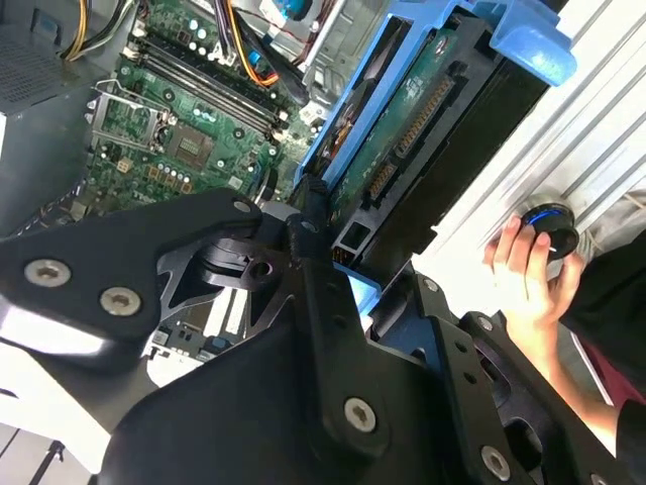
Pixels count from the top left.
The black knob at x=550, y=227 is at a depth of 425mm.
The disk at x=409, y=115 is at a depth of 107mm.
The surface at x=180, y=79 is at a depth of 374mm.
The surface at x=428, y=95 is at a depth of 103mm.
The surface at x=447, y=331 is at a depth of 100mm.
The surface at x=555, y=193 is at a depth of 458mm.
